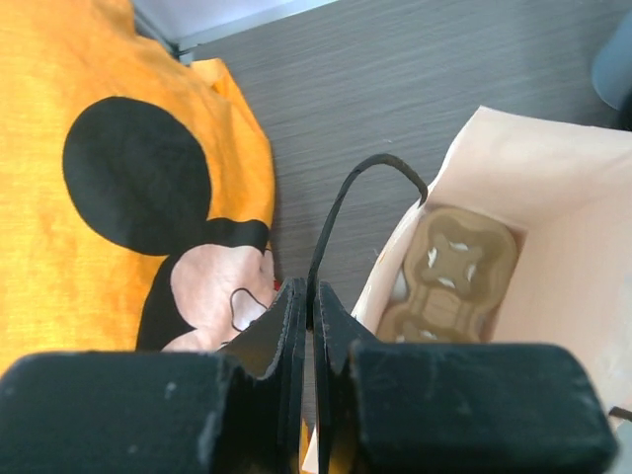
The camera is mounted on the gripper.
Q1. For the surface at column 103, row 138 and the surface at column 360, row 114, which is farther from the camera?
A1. I'd go with the surface at column 360, row 114.

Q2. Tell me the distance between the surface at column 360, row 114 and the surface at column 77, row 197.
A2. Around 36.2 cm.

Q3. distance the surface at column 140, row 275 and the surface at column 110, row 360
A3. I get 28.7 cm.

